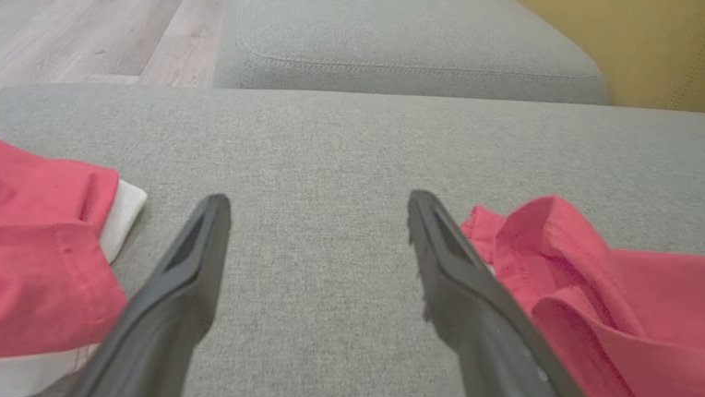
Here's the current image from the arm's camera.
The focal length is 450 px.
Q1. At what distance from the camera does point column 415, row 5 appear?
A) 14.8 cm B) 143.2 cm C) 31.5 cm D) 67.2 cm
A1. D)

Q2. i need the depth for point column 488, row 70
A) 30.2 cm B) 59.9 cm
A2. B)

Q3. When you look at this picture and think about how far things are from the camera, which would you say is nearer, point column 23, row 134 or point column 89, row 45?
A) point column 89, row 45 B) point column 23, row 134
A3. B)

Q4. From where the camera stands, is point column 370, row 166 or point column 379, row 341 closer?
A) point column 370, row 166 B) point column 379, row 341
A4. B)

Q5. What is the distance between the camera and point column 621, row 243?
A) 48.4 cm B) 27.4 cm
A5. B)

Q6. What's the 3D distance point column 415, row 5 to point column 379, row 341?
A) 59.2 cm B) 84.1 cm
A6. A)

